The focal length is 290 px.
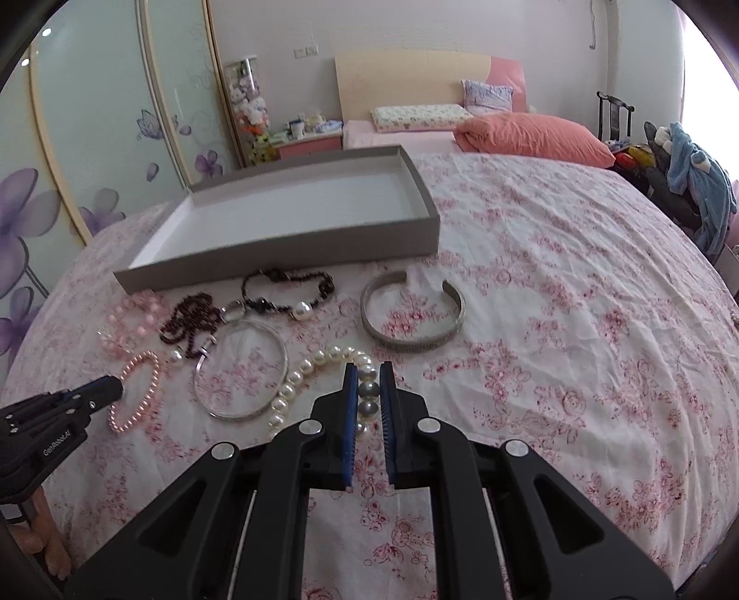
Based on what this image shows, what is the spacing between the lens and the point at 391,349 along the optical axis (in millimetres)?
165

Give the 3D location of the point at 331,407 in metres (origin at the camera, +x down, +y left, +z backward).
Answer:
(0.034, 0.012, -0.085)

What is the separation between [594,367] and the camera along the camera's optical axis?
133 mm

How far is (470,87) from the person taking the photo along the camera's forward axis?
154.3cm

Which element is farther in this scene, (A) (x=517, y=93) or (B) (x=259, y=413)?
(A) (x=517, y=93)

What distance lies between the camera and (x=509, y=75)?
4.915ft

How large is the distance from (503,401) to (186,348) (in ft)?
0.695

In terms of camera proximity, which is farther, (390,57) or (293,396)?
(390,57)

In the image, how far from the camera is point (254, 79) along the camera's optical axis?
1453mm

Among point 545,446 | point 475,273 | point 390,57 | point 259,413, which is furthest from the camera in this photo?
point 390,57

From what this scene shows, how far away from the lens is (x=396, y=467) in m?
0.061

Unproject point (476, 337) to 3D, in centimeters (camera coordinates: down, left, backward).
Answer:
(2.3, -6.5, -16.4)

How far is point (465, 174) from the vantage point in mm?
334

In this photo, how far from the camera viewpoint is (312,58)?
149.1 centimetres

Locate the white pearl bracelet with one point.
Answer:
[296, 383]

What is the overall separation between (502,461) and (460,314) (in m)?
0.117

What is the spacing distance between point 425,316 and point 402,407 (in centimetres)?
10.3

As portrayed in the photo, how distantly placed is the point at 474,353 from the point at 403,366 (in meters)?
0.042
